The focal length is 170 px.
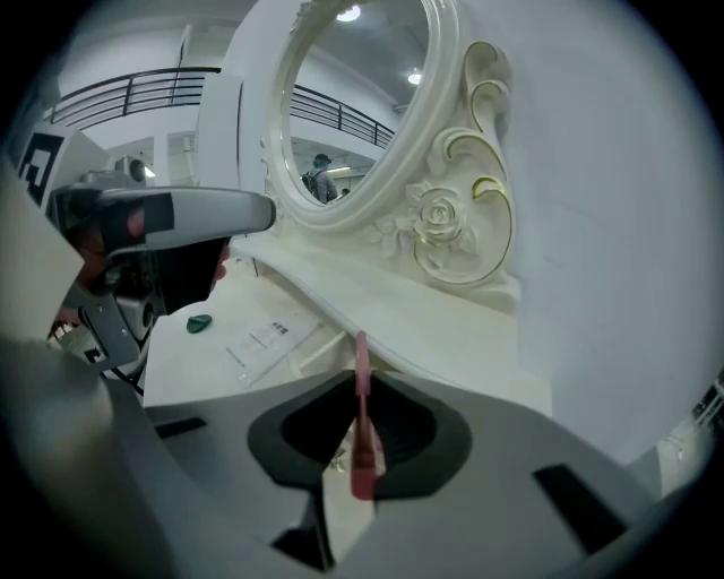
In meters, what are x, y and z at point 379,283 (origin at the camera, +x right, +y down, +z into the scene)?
(0.026, -0.001, 0.236)

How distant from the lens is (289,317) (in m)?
0.30

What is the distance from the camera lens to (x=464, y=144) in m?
0.13

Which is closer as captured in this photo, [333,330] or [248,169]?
[333,330]

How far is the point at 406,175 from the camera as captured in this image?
188 mm

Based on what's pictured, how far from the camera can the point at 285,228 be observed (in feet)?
1.48

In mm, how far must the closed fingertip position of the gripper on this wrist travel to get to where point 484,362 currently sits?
109

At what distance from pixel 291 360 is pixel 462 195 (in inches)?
11.67

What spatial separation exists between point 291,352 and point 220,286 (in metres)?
0.34

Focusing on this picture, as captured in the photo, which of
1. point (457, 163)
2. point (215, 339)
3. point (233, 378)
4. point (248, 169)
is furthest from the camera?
point (248, 169)

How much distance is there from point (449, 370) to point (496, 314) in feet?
0.38

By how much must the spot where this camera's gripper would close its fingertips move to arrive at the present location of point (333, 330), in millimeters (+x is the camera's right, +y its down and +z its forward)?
(-39, 24, 164)

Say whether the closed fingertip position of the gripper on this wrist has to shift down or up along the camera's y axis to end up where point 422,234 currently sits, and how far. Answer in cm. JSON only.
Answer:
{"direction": "up", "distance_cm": 11.1}

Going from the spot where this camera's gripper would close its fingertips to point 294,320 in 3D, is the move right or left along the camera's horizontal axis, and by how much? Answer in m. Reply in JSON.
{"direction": "left", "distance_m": 0.112}

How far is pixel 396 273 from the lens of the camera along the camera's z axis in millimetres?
258

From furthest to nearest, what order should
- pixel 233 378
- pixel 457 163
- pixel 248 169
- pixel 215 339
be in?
1. pixel 248 169
2. pixel 215 339
3. pixel 233 378
4. pixel 457 163

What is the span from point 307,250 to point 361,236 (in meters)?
0.16

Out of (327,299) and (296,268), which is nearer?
(327,299)

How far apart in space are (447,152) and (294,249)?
0.36 m

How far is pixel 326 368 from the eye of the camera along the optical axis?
157 millimetres

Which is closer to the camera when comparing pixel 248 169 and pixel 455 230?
pixel 455 230

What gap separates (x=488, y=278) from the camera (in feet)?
0.54

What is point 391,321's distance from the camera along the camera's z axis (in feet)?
0.53

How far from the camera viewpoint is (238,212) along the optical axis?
77mm

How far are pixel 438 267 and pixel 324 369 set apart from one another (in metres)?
0.18

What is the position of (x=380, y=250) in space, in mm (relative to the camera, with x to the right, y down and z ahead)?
(31, -53, 264)

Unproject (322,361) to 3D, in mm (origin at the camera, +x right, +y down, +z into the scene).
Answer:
(-36, 73, 150)
